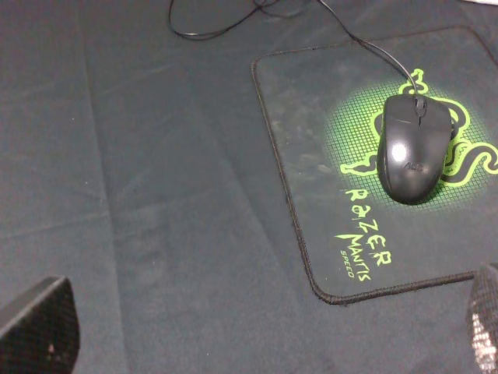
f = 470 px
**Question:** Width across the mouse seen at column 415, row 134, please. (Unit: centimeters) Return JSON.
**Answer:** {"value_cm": 5.2}

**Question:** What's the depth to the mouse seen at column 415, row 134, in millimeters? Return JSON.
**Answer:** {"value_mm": 392}

